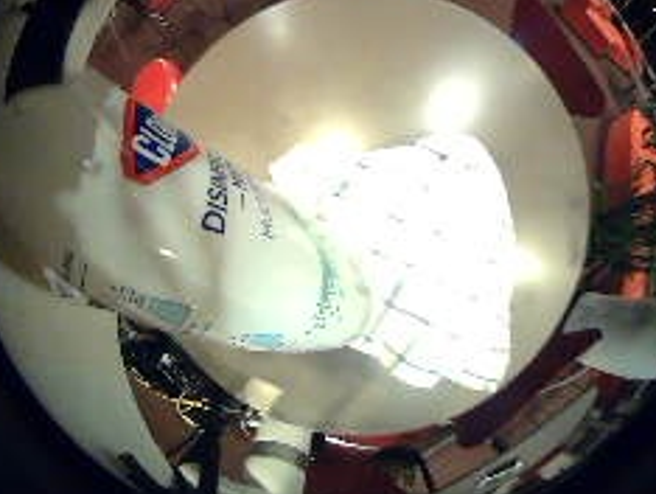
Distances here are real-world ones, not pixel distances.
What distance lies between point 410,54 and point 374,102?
135 mm

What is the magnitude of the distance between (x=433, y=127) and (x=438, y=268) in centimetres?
21.3

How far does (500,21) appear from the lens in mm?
721

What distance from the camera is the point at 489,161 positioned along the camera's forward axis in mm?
235

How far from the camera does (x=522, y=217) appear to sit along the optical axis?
281mm

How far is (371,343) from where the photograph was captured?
0.930 feet

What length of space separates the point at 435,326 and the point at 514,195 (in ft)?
0.82

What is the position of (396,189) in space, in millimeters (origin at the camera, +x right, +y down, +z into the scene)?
(85, -68, 248)

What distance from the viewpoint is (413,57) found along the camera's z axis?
0.25 m

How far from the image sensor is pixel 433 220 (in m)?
0.25

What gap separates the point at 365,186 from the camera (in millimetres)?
249

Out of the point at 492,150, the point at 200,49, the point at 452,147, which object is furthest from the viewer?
the point at 200,49

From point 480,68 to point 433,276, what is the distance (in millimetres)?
399

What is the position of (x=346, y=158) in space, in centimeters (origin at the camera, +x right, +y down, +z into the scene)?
(2.4, -11.3, 25.8)

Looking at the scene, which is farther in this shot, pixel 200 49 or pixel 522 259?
pixel 200 49

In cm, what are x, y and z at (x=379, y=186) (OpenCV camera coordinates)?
(6.4, -7.1, 24.8)

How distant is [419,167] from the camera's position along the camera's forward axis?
0.790ft

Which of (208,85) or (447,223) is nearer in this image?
(447,223)

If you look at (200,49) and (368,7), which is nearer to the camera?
(368,7)

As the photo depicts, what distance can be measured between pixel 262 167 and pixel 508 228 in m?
0.39

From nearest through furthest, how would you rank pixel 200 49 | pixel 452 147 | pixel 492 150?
pixel 452 147, pixel 492 150, pixel 200 49

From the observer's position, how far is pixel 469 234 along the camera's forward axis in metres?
0.25

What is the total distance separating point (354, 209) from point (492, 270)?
0.22 metres
